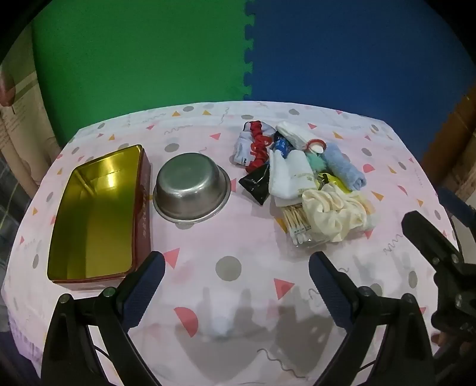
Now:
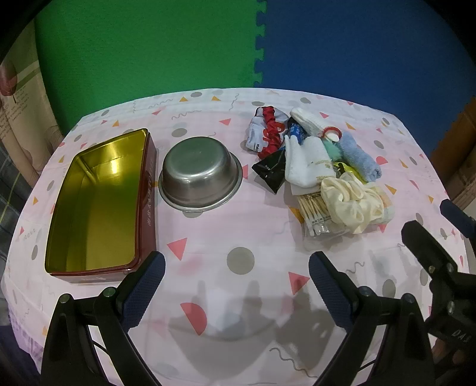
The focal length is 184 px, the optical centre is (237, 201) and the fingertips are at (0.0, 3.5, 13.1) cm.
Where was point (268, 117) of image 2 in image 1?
[256, 131]
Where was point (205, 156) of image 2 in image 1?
[195, 172]
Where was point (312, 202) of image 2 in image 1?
[295, 213]
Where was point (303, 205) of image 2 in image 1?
[287, 216]
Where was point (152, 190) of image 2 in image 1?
[147, 203]
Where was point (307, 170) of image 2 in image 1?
[289, 183]
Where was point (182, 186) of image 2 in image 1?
[174, 200]
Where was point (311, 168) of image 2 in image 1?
[293, 181]
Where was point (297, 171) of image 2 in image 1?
[280, 184]
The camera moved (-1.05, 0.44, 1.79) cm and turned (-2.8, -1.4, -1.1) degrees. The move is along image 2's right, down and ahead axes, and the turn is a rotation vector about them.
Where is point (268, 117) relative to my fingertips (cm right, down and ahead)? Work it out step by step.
Match in image 1: (256, 131)
Lens distortion: small
With the camera's turn undone = (256, 131) rotated by (2.8, 1.4, 1.1) degrees = (262, 121)
Disparity in x = 262 - 268 = -6 px, too small to triangulate
Depth by eye: about 30.2 cm
Right of the camera: about 5.7 cm
Down from the camera: about -15.2 cm
Offset = (right, down, depth) - fingertips = (5.7, -15.2, 30.2) - (0.0, 3.5, 13.1) = (5.7, -18.7, 17.1) cm
Between the fingers? no
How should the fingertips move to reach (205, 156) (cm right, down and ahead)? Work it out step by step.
Match in image 1: (195, 172)
Lens distortion: small
With the camera's turn undone = (195, 172) rotated by (2.8, 1.4, 1.1) degrees = (200, 162)
Disparity in y = 162 - 156 = 6 px, too small to triangulate
Depth by eye: about 23.9 cm
Right of the camera: about -4.2 cm
Down from the camera: about -6.1 cm
Offset = (right, down, depth) - fingertips = (-4.2, -6.1, 23.9) - (0.0, 3.5, 13.1) = (-4.2, -9.6, 10.8) cm
Between the fingers? no
